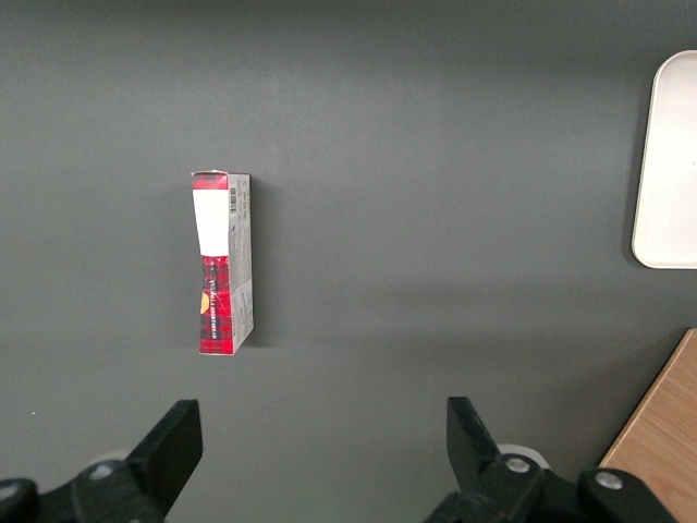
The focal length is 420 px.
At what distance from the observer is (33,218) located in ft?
1.76

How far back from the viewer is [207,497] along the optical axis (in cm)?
62.3

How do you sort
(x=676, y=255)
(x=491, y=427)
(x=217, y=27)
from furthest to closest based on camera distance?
(x=491, y=427) > (x=676, y=255) > (x=217, y=27)

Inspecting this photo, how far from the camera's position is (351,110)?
51.0 cm

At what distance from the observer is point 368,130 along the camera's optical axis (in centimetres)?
51.5

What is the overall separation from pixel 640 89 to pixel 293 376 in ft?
1.85

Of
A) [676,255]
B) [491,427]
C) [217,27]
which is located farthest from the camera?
[491,427]

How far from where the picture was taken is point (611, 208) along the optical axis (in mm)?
533

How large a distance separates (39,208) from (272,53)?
353 mm

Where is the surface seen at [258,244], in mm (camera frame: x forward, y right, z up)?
(544, -120, 29)

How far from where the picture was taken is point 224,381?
58.3 centimetres

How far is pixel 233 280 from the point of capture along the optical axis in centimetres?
47.0

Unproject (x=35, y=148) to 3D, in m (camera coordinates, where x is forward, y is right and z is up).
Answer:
(0.518, -0.390, 0.146)

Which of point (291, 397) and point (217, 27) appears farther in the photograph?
point (291, 397)

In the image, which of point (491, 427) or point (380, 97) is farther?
point (491, 427)

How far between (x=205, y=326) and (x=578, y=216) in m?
0.48

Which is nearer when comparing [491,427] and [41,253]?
[41,253]

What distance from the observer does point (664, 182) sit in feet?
1.72

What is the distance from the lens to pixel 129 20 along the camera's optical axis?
49.0 cm

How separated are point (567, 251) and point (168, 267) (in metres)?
0.52

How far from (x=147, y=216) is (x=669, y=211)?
0.66m

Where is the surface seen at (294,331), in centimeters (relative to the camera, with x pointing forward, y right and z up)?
(56.9, -7.7, -8.7)

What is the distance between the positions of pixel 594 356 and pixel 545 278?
0.13m
